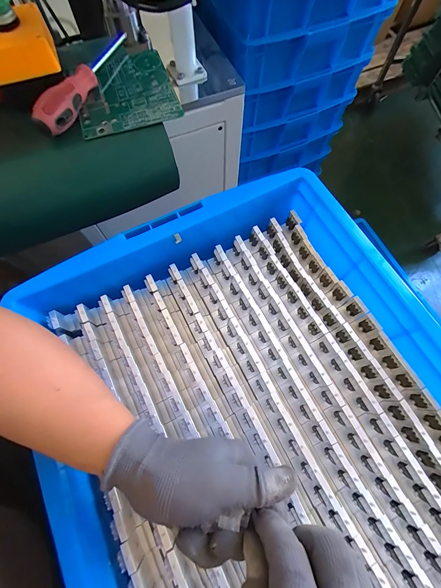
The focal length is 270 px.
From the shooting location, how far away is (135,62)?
0.376 metres

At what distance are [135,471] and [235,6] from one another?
776 millimetres

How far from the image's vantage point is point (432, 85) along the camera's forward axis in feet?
4.254

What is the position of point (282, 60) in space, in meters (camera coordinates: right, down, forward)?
(0.157, -0.588, 0.689)

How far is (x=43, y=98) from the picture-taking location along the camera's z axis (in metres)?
0.292

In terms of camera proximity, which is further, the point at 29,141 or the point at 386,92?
the point at 386,92

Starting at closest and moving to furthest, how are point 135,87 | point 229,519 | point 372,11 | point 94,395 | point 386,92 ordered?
point 229,519 < point 94,395 < point 135,87 < point 372,11 < point 386,92

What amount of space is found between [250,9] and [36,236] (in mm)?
623

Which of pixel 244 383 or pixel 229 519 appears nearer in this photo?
pixel 229 519

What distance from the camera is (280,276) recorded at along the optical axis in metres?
0.375

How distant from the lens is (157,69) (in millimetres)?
368

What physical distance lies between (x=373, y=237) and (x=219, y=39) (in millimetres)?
848

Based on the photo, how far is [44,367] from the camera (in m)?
0.229

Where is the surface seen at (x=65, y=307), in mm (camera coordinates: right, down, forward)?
(-202, 18, 356)

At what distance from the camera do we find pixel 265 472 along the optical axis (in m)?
0.205

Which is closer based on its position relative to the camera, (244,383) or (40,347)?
(40,347)

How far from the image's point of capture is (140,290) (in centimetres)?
38.8

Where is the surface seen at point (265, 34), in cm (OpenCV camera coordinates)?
(10.3, -59.1, 62.4)

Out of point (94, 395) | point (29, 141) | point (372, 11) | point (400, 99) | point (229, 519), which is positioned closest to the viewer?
point (229, 519)

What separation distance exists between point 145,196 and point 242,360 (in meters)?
0.263

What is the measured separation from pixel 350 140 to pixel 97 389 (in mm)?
1991

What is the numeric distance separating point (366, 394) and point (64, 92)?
0.487 m

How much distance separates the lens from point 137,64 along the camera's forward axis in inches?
14.83
